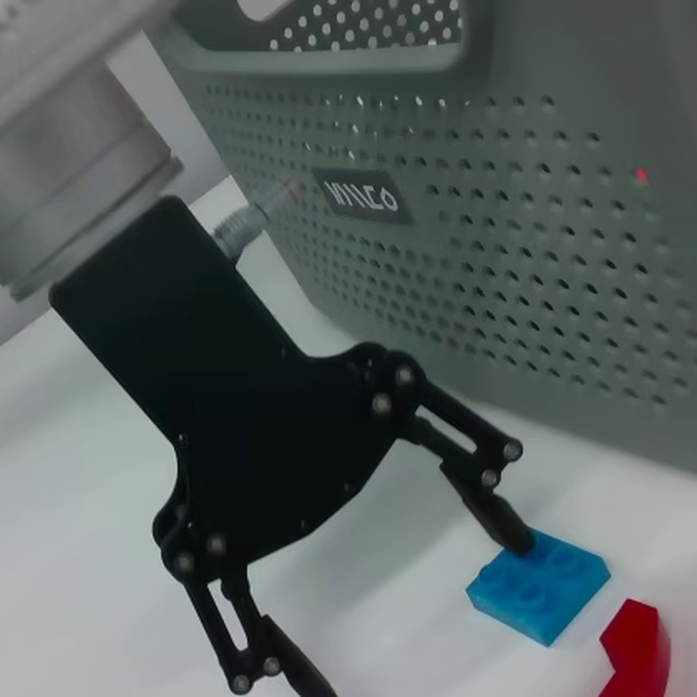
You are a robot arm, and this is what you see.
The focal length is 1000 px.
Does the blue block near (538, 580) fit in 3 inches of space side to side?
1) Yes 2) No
1

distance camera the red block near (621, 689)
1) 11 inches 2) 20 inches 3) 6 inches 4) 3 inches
1

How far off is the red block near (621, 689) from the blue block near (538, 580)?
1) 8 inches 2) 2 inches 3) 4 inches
2

